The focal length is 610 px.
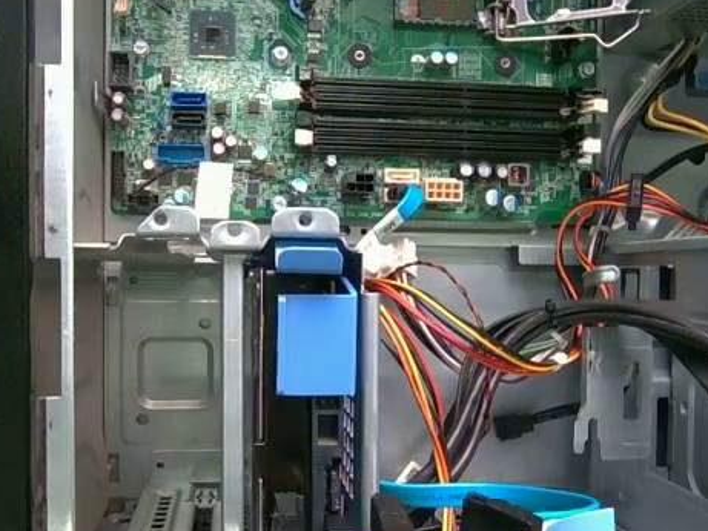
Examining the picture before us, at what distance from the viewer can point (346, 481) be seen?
0.162 metres

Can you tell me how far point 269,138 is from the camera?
0.951ft

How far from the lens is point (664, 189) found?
0.344 m

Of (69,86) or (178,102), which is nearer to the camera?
(69,86)

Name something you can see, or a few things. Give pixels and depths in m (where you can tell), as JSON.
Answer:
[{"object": "disk", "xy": [317, 370], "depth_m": 0.154}, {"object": "blue flat data cable", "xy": [499, 508]}]

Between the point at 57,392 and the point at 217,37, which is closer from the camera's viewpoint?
the point at 57,392

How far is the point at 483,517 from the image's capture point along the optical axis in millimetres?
165

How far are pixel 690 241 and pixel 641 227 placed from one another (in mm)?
40

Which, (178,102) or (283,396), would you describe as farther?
(178,102)

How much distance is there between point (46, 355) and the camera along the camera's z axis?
131 mm

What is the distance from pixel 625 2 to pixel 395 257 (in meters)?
0.161

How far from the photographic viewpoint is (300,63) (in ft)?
0.967

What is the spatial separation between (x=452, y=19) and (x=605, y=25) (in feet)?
0.239

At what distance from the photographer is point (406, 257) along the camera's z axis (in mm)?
298

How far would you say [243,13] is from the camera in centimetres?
29.0

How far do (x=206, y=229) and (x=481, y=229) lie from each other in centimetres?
19.7

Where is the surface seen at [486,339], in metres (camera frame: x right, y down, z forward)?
(0.051, 0.029, 0.242)

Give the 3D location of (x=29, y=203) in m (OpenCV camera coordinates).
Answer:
(-0.071, -0.014, 0.127)
